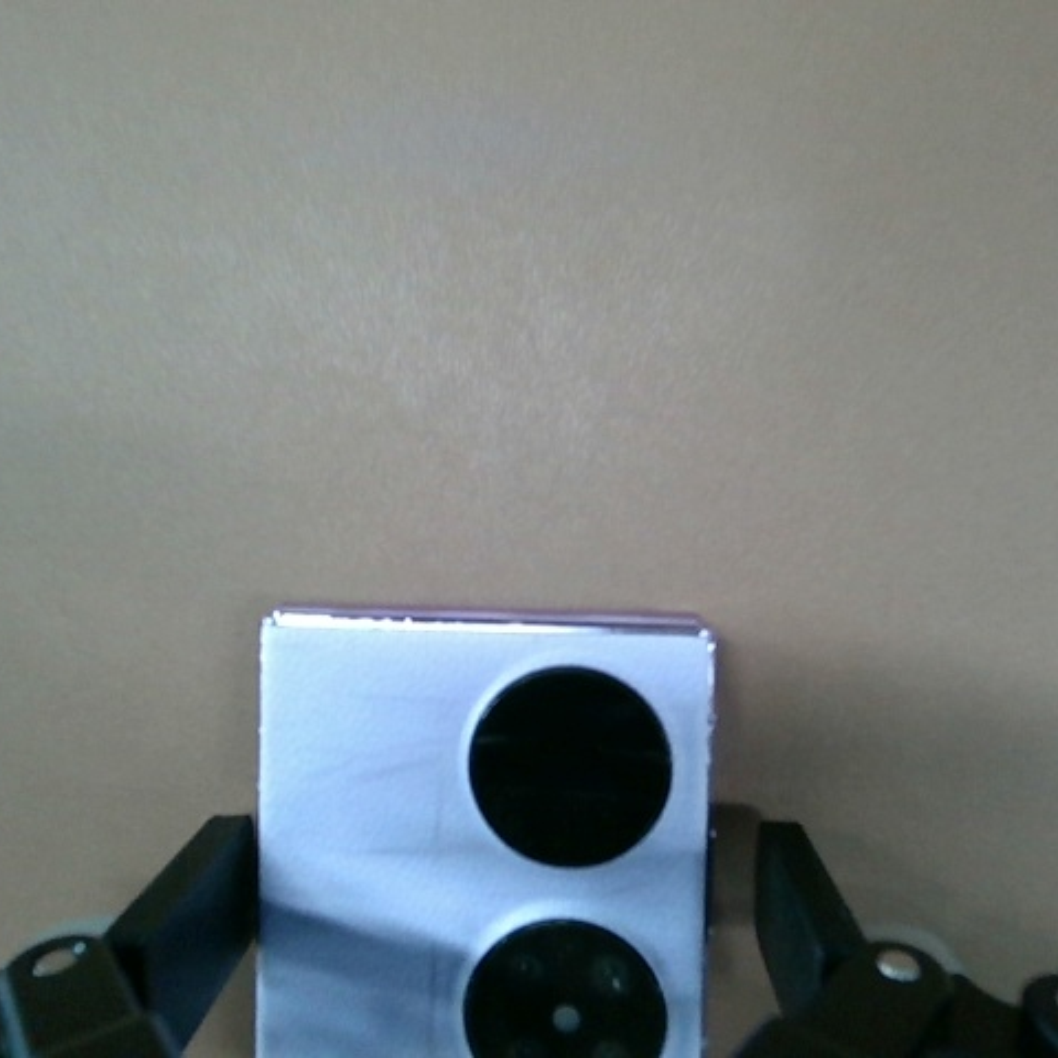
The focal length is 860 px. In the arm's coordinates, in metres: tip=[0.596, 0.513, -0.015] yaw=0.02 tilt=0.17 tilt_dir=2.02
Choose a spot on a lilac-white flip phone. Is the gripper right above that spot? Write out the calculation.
Lilac-white flip phone: pixel (483, 834)
Where the gripper would land: (515, 843)
Gap right in the picture ≈ -0.002 m
Gap up in the picture ≈ 0.011 m
Picture right, in the arm's axes = (cos(yaw), sin(yaw)) = (cos(0.02), sin(0.02)) = (1.000, 0.020)
Picture up, in the arm's axes = (-sin(yaw), cos(yaw)) = (-0.020, 1.000)
Move = gap right × picture right + gap up × picture up = -0.002 × (1.000, 0.020) + 0.011 × (-0.020, 1.000) = (-0.002, 0.011) m
New position = tip + move = (0.596, 0.513) + (-0.002, 0.011) = (0.594, 0.524) m
Length of the move = √((-0.002)² + 0.011²) = 0.011 m
Lined up (within 0.02 m)? 0.011 < 0.02, so yes
